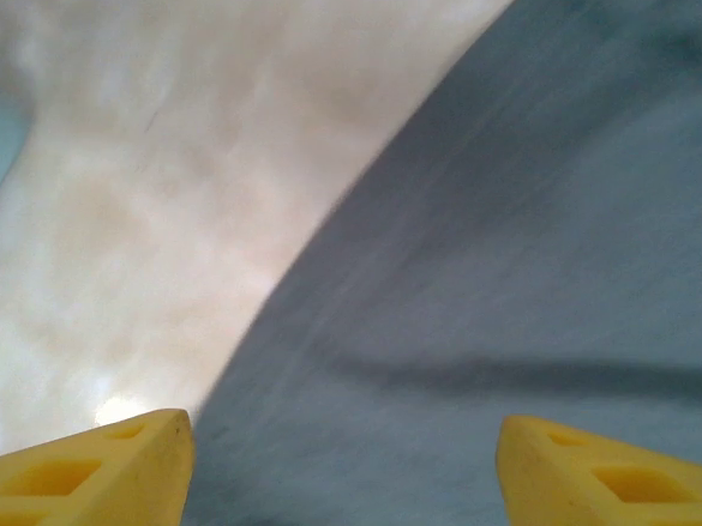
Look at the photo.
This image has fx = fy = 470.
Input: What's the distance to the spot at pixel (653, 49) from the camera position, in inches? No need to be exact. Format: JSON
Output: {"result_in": 7}
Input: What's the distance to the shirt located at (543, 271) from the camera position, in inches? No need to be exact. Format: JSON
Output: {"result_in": 7}
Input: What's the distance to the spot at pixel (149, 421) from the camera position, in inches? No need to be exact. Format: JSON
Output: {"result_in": 3}
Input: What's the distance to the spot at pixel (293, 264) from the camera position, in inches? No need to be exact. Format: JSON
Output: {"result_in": 6}
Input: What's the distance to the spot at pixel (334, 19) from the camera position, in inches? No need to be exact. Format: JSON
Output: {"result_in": 6}
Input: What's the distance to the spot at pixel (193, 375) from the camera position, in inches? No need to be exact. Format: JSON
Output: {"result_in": 7}
